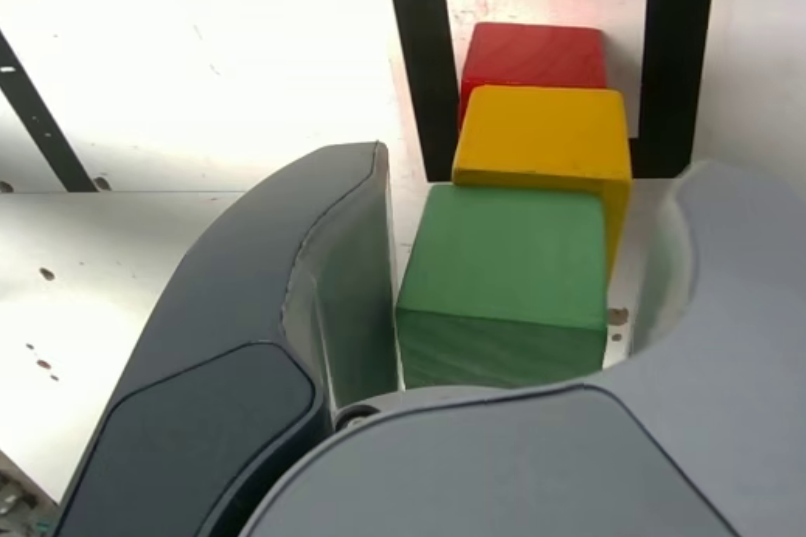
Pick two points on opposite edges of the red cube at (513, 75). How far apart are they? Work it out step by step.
Physical size ≈ 4.0 cm
Opposite edges: (463, 75), (606, 75)
Apparent size = 606 - 463 = 143 px
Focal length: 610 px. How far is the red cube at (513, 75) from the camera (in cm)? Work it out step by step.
Distance from the camera = focal length * physical size / apparent size = 610 * 4.0 / 143 = 17.1 cm
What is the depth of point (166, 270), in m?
0.330
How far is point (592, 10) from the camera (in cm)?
19.0
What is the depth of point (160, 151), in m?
0.274
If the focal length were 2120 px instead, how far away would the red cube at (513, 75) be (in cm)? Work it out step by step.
Distance from the camera = focal length * physical size / apparent size = 2120 * 4.0 / 143 = 59.3 cm
